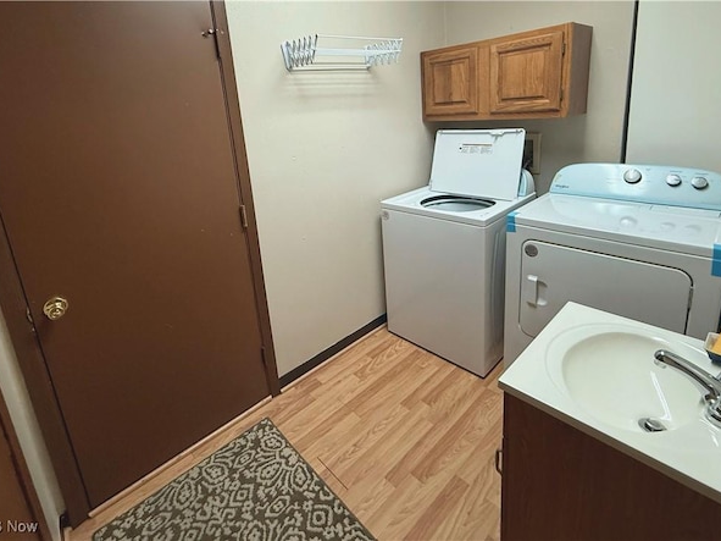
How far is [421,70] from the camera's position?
2.60 metres

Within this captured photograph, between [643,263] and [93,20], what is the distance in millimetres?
2120

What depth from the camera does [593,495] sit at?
95cm

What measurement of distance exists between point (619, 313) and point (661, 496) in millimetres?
1060

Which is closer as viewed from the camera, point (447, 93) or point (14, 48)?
point (14, 48)

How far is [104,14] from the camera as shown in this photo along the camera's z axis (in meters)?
1.40

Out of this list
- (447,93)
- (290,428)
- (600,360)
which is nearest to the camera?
(600,360)

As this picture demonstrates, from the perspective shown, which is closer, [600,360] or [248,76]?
[600,360]

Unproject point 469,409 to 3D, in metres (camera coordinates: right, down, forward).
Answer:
(0.54, 0.70, 2.12)

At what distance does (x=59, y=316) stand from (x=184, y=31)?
1.14m

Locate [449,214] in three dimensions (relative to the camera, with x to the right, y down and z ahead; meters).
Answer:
(0.45, -0.29, 2.16)

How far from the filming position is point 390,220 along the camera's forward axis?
97.9 inches

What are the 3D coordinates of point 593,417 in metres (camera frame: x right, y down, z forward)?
(0.50, 0.31, 0.91)

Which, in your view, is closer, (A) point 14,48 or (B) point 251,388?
(A) point 14,48

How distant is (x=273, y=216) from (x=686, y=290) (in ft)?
5.68

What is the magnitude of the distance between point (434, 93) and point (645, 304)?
1.64 metres

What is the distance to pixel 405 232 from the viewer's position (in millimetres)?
2432

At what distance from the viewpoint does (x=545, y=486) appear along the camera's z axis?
3.39 ft

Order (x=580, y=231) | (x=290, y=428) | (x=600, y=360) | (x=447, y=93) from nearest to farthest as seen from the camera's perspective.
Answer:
(x=600, y=360) → (x=580, y=231) → (x=290, y=428) → (x=447, y=93)

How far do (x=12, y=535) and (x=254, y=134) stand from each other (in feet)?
5.29

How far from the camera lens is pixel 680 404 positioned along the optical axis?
3.36 ft

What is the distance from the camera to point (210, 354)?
197 centimetres

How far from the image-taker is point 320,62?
82.1 inches
